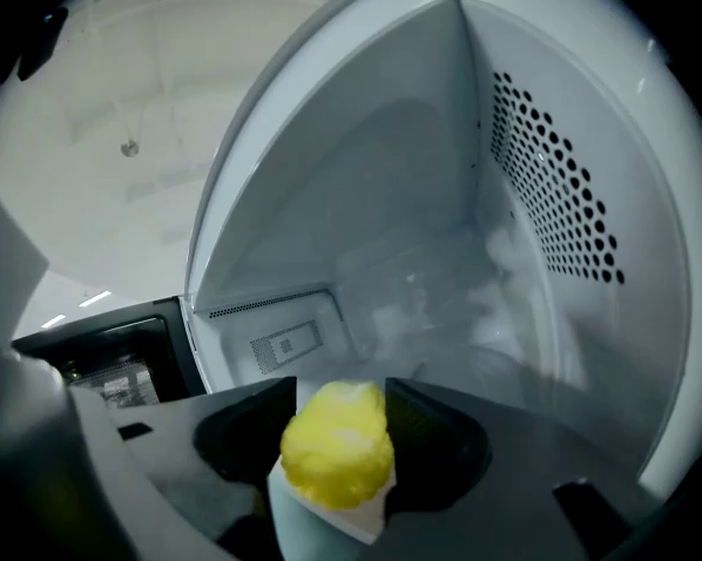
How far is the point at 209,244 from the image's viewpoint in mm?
87

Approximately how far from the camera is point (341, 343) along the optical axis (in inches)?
13.57

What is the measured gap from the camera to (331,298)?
363 millimetres

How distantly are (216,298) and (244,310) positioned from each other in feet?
0.169

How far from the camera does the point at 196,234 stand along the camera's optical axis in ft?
0.325

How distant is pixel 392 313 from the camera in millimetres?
320

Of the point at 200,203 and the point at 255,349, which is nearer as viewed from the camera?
the point at 200,203

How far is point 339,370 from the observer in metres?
0.313

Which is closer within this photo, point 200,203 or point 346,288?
point 200,203

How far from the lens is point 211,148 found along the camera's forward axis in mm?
1864

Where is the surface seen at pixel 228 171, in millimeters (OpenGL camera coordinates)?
(-54, 49, -63)

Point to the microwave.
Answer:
(554, 218)

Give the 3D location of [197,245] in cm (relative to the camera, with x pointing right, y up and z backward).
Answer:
(-11.3, 2.7, -10.6)

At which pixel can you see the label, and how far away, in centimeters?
[285,344], 25.8 centimeters

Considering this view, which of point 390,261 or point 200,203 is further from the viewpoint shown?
point 390,261

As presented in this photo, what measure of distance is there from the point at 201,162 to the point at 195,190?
0.599 metres

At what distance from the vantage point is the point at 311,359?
284 millimetres

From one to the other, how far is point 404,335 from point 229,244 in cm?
29.8

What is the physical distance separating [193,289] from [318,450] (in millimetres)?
183
